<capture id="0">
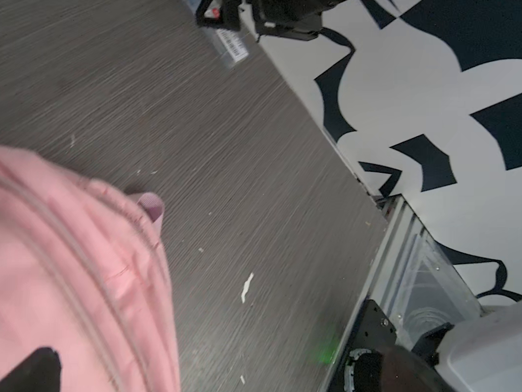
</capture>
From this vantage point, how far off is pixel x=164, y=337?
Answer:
~26.5 cm
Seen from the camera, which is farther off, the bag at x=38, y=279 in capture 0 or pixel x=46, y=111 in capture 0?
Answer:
pixel x=46, y=111 in capture 0
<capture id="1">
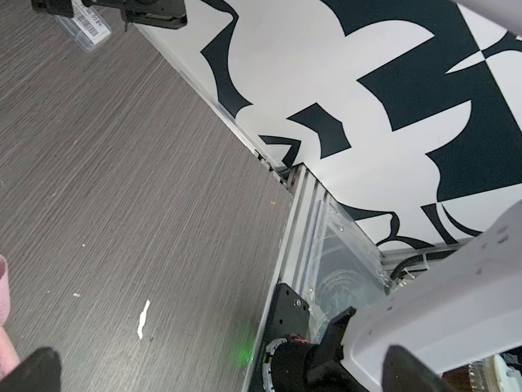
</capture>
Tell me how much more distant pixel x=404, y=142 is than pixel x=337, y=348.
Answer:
~18.3 cm
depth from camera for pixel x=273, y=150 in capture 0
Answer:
~48.8 cm
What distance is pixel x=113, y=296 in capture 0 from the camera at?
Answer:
~24.7 cm
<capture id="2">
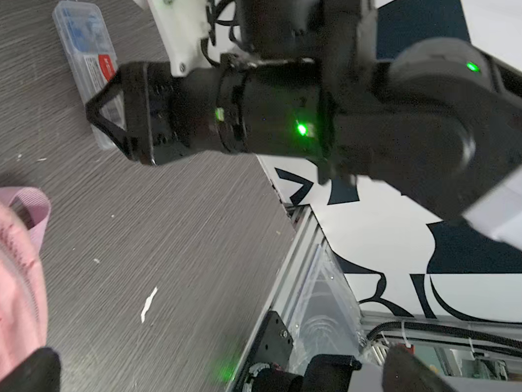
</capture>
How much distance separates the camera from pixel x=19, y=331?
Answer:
~18.4 cm
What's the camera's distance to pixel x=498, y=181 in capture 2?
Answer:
~15.6 cm
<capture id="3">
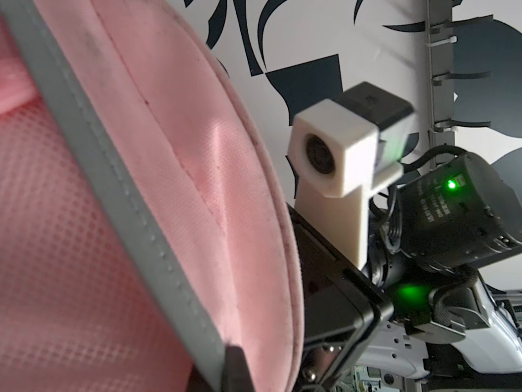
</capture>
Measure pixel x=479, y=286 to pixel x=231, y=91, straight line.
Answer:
~27.3 cm
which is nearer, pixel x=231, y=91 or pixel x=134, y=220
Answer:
pixel x=134, y=220
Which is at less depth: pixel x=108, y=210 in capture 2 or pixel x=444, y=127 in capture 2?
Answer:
pixel x=444, y=127 in capture 2
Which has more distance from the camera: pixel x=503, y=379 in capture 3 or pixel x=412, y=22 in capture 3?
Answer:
pixel x=412, y=22 in capture 3
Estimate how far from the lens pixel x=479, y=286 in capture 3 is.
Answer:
~28.8 cm
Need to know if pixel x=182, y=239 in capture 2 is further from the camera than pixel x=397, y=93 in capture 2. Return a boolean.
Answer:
true
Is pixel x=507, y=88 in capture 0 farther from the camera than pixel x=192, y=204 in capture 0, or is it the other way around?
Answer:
pixel x=507, y=88 in capture 0
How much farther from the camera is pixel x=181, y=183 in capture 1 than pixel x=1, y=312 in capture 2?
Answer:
22.6 cm
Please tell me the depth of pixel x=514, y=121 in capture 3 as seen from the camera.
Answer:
~62.2 cm
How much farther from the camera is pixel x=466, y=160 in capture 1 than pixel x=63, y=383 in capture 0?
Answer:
33.4 cm
